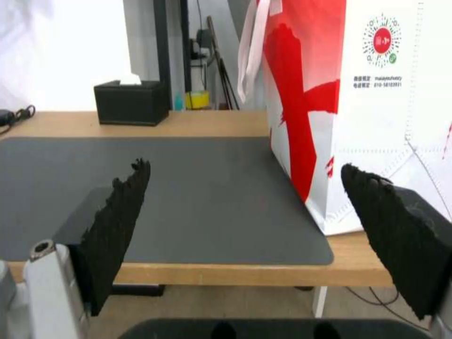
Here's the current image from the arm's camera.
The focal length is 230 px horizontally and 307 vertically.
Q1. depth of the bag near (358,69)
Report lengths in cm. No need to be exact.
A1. About 27 centimetres.

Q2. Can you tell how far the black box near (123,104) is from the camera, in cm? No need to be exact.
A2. About 73 centimetres.

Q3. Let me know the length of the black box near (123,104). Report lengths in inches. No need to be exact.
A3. About 9 inches.

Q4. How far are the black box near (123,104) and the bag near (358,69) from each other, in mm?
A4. About 675 millimetres.

